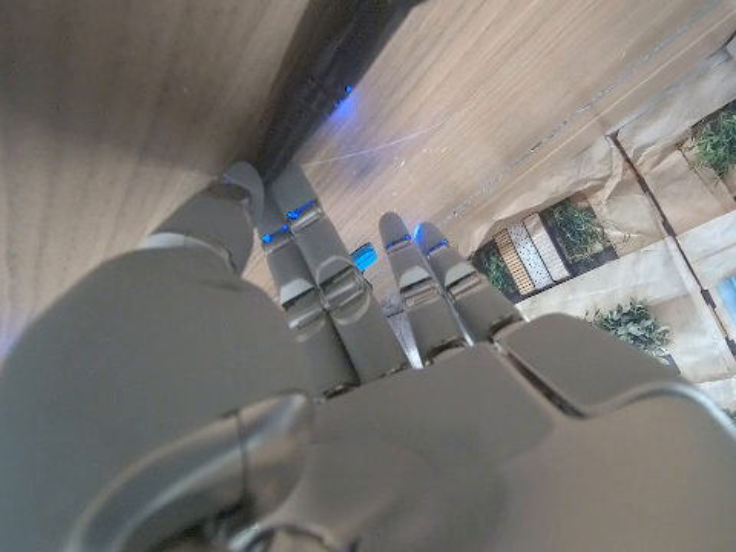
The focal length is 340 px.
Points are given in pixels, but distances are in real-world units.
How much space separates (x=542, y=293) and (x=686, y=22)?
0.410 m

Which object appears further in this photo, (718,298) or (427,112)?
(718,298)

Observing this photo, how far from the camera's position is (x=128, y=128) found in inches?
3.96

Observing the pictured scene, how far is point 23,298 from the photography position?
0.455ft

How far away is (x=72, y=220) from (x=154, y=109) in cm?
4.9

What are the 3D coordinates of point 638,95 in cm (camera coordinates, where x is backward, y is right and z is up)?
(-43.1, 35.0, 21.4)

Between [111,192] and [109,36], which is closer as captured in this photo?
[109,36]

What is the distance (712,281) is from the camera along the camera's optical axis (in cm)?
47.6

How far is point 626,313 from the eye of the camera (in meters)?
0.543

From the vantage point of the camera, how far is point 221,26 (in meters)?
0.090

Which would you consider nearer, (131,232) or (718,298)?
(131,232)

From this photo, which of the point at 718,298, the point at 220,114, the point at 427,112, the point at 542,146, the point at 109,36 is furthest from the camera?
the point at 718,298

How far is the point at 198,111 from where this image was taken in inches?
4.23

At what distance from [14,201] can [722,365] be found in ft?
2.435

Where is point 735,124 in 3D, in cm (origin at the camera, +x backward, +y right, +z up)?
(-45.7, 51.2, 19.3)

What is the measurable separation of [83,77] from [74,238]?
0.063m

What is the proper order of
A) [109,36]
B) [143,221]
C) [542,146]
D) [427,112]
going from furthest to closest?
1. [542,146]
2. [427,112]
3. [143,221]
4. [109,36]

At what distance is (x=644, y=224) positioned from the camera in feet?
1.694

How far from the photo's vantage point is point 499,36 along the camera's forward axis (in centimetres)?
15.6

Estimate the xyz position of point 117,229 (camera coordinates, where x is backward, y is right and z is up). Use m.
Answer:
(-0.132, -0.092, 0.016)

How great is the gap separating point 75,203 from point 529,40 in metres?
0.204

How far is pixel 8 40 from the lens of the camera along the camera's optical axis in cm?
7.2

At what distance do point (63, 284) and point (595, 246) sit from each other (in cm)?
65.6
